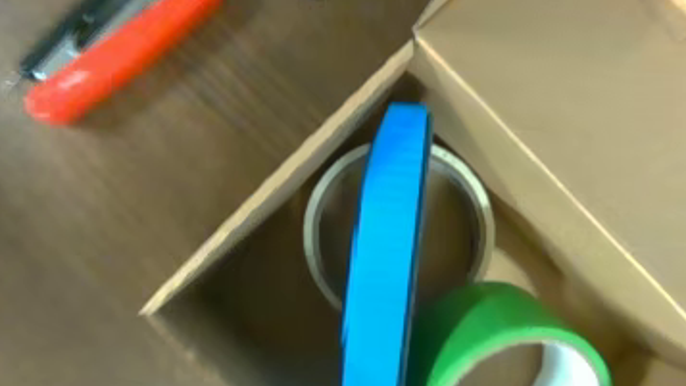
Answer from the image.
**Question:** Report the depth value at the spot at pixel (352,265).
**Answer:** 0.239 m

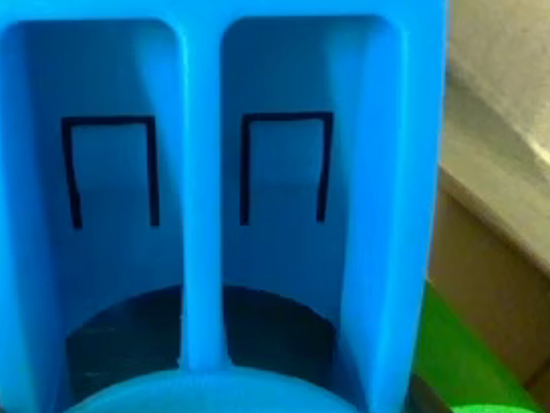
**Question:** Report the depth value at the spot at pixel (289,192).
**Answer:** 0.077 m

